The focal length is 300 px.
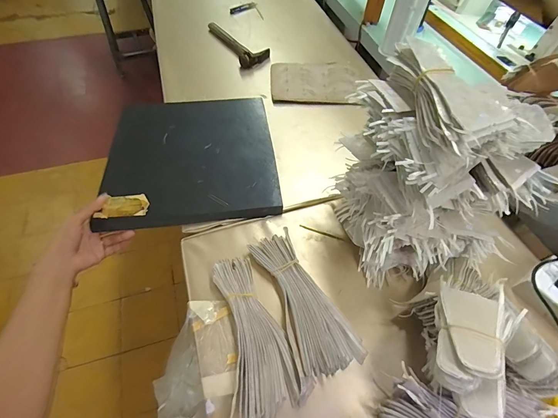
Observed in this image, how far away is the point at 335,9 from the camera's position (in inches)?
39.11

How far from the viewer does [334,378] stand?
0.376 m

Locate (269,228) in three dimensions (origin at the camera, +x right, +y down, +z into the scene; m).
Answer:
(-0.016, 0.032, 0.498)

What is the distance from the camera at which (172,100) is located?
0.698 metres

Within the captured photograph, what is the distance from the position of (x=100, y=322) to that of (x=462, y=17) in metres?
1.504

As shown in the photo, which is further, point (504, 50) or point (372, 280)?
point (504, 50)

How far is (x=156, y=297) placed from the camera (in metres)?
1.154

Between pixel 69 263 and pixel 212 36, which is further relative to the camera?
pixel 212 36

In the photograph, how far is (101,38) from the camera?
2.090 metres

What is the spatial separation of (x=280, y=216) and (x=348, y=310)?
181mm

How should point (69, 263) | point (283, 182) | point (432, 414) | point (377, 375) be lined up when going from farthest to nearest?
point (283, 182) → point (69, 263) → point (377, 375) → point (432, 414)

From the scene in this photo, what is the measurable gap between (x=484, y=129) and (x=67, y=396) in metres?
1.276

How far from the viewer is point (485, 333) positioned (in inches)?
12.06

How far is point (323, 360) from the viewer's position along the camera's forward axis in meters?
0.369

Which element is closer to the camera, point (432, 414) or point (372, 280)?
point (432, 414)

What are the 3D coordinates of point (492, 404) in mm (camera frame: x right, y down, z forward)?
(193, 177, 272)

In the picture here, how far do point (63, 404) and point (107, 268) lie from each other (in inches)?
18.17

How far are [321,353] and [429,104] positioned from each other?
310mm

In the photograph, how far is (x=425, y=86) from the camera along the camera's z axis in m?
0.315

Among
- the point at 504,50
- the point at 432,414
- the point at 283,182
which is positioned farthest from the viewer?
the point at 504,50

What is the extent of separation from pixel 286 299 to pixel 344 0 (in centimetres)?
98.3

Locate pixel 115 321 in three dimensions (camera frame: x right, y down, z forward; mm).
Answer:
(-594, 408, 1095)

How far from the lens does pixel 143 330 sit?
109.6cm
